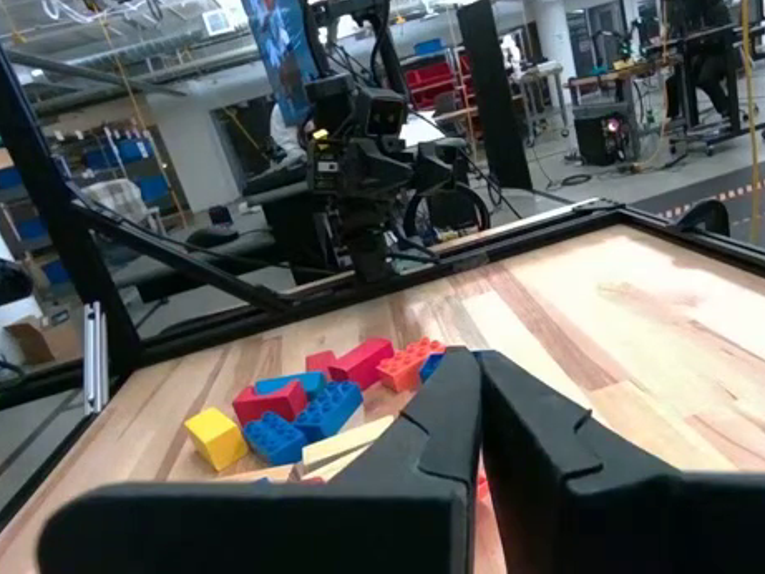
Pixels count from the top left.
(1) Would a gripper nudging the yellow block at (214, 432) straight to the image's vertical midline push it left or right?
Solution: right
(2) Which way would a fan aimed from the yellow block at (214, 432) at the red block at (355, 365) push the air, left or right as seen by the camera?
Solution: right
